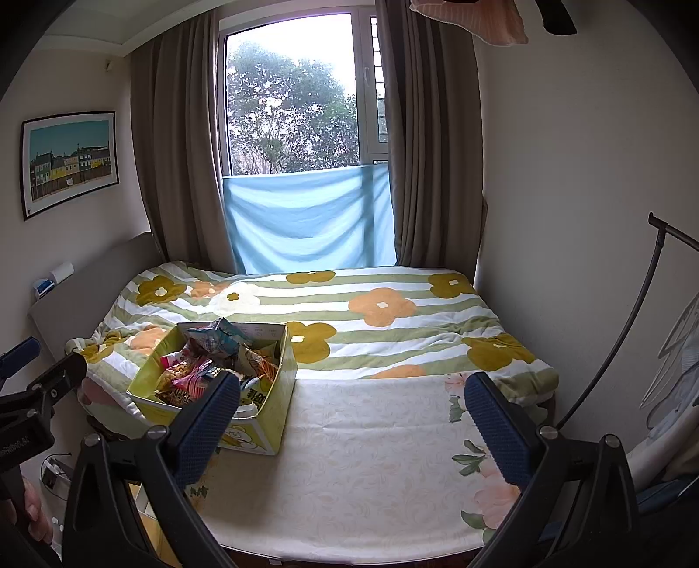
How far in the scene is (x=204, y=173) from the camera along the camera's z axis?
1.271 m

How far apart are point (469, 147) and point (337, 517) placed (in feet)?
4.839

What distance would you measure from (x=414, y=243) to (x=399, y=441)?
1170mm

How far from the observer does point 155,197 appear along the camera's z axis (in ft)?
4.289

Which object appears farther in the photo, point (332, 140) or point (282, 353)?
point (332, 140)

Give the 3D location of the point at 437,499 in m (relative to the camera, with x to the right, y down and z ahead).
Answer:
(0.125, 0.286, 0.291)

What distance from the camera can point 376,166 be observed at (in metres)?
1.364

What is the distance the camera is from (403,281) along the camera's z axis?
4.044 ft

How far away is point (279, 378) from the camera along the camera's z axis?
41.7 centimetres

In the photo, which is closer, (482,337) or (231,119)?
(482,337)

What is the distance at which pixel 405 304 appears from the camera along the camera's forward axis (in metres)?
1.073

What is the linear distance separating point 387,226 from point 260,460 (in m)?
1.402

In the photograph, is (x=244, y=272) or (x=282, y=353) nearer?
(x=282, y=353)

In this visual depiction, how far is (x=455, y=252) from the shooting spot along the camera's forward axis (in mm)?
1391

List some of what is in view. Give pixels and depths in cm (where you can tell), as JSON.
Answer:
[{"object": "black stand", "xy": [634, 314]}, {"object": "bare cream cloth", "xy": [358, 459], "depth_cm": 36.7}]

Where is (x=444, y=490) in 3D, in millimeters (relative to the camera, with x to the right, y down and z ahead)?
(138, 279, 301)

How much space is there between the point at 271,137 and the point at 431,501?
1.746 m

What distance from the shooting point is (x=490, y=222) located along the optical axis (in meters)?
1.165
